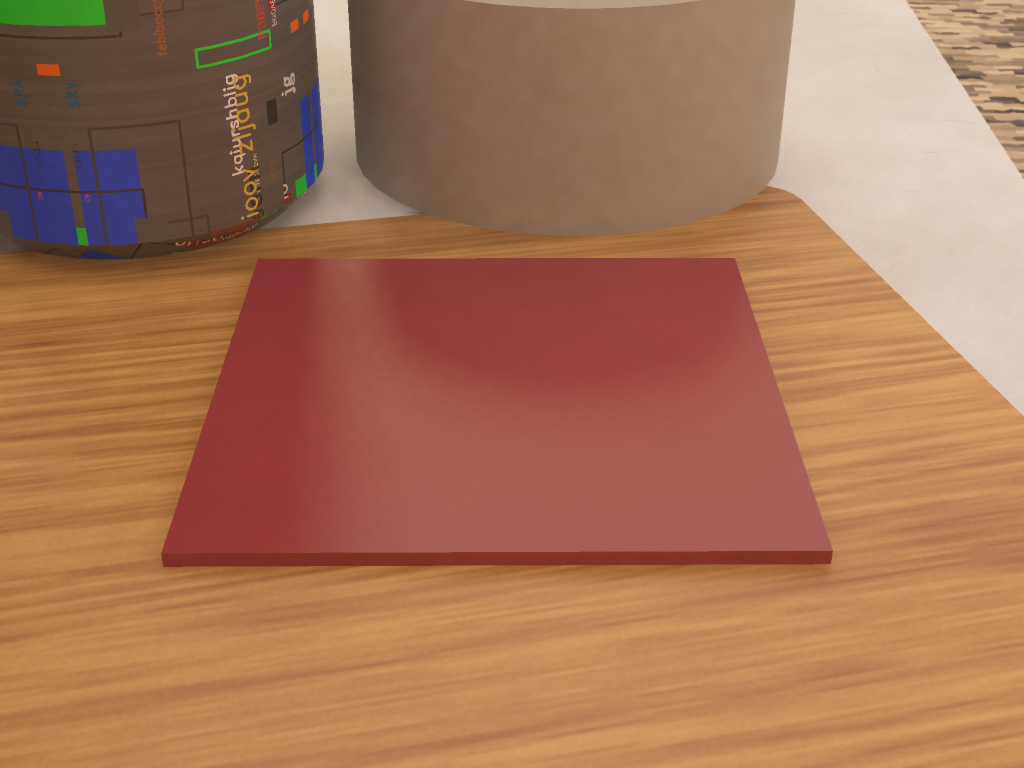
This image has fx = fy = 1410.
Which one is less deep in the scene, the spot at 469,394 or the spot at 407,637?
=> spot at 407,637
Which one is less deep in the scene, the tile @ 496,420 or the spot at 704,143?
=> tile @ 496,420
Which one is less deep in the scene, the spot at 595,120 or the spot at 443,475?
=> spot at 443,475
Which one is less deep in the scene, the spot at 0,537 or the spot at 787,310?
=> spot at 0,537
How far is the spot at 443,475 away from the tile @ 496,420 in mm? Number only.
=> 18
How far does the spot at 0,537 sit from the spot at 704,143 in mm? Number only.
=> 162
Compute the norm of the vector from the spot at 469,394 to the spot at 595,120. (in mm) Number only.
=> 76
